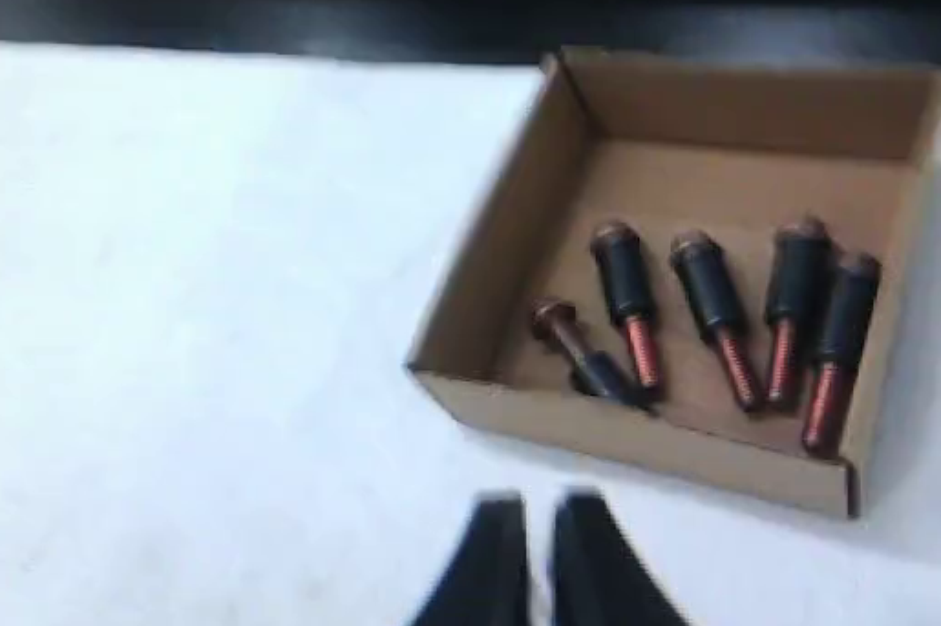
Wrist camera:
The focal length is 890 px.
1. To shove the cardboard box at (664, 145) toward the middle of the image, which side of it do you press on, right or left?
(A) left (B) right
B
2. Turning the picture 90 degrees anticlockwise into portrait, which half would hold the cardboard box at (664, 145), the top or bottom?
(A) top (B) bottom
A
